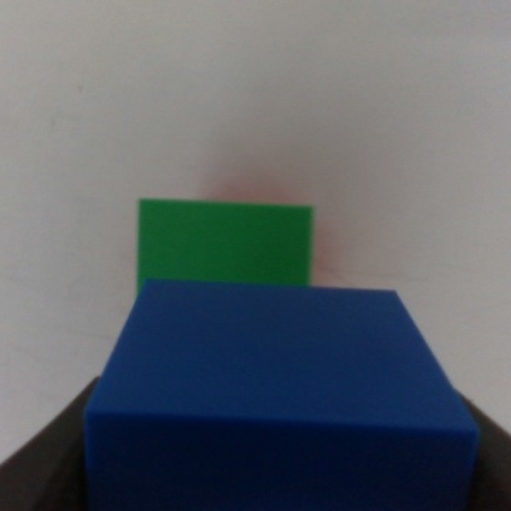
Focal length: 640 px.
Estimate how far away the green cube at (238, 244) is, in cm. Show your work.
Real size ≈ 5.7 cm
Endpoints: (138, 244), (310, 244)
Size in the image = 310 - 138 = 172 px
Distance = focal length × real size / size in the image = 640 × 5.7 / 172 = 21.2 cm
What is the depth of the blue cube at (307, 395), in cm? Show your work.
Real size ≈ 5.7 cm
Endpoints: (92, 395), (457, 395)
Size in the image = 457 - 92 = 365 px
Distance = focal length × real size / size in the image = 640 × 5.7 / 365 = 10.0 cm
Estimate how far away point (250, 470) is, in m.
0.096
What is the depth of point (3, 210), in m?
0.284
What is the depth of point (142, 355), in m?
0.112
